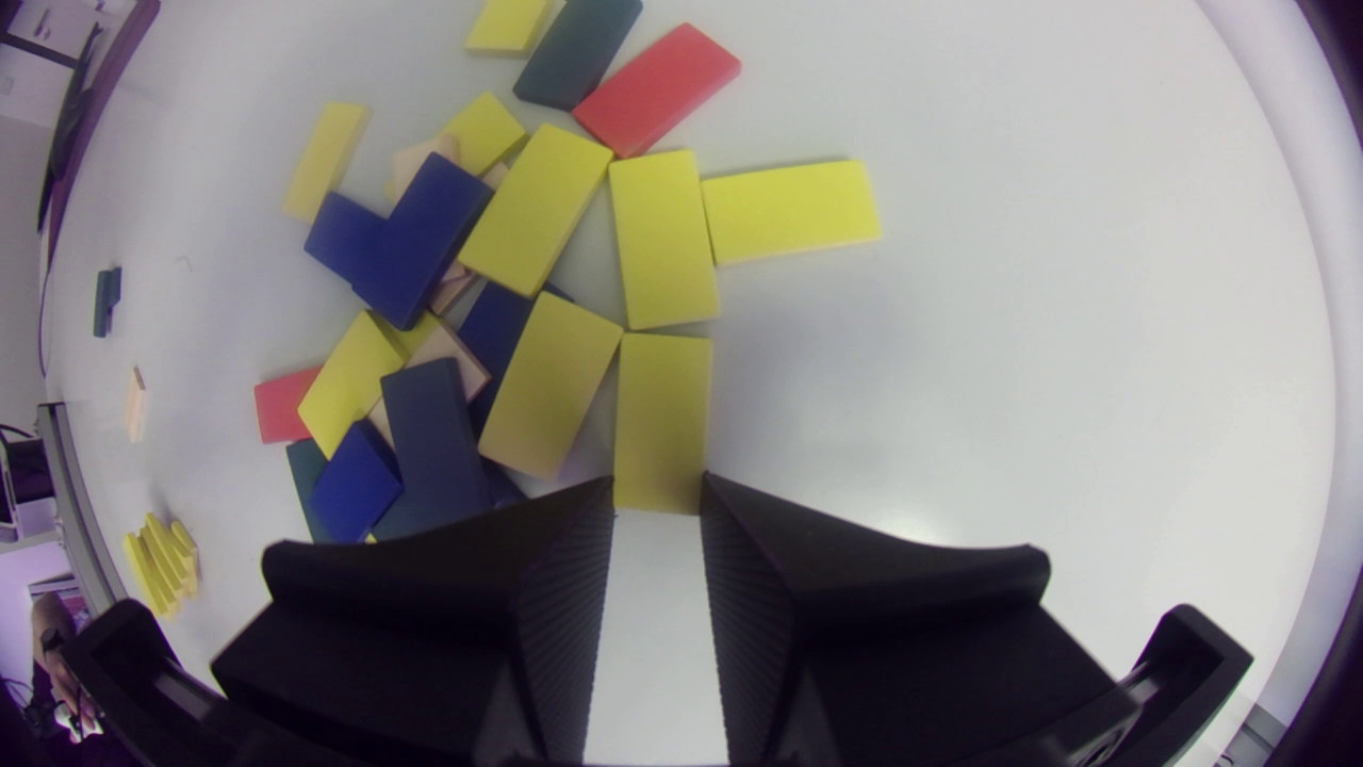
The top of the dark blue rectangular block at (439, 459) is 1.7 cm above the table.
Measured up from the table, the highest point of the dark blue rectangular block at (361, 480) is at 1.6 cm.
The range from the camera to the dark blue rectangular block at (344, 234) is 11.9 cm.
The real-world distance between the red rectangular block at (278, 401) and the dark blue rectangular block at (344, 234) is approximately 6.0 cm.
